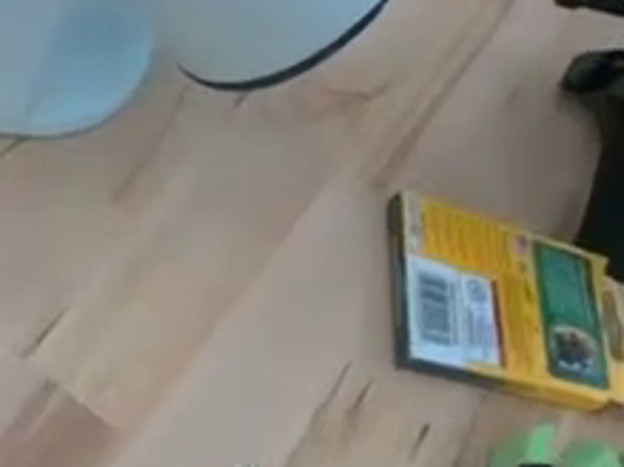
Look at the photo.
Q1. Please report the distance between the lens and pixel (582, 260).
A1. 39.9 centimetres

Q2. Compare the depth of pixel (266, 103) and pixel (223, 394). Which is farther?
A2. pixel (266, 103)

Q3. Tell me how far it is between pixel (337, 109) and pixel (266, 103).
A3. 3.4 centimetres

